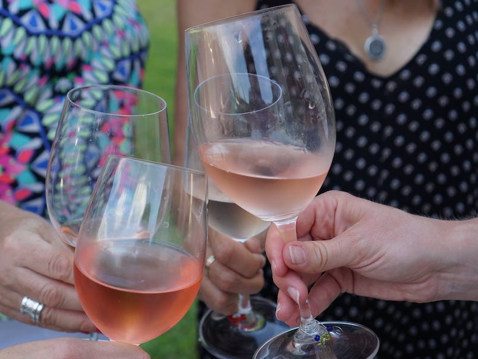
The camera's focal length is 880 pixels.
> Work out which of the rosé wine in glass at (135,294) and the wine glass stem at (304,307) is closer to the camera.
The rosé wine in glass.
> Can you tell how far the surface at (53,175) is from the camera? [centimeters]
58.6 centimeters.
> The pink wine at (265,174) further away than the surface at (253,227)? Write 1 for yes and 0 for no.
0
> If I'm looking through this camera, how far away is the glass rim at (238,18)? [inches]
21.3 inches.
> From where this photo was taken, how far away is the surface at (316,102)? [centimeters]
54.6 centimeters.
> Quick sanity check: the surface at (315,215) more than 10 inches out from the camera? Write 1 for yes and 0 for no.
1
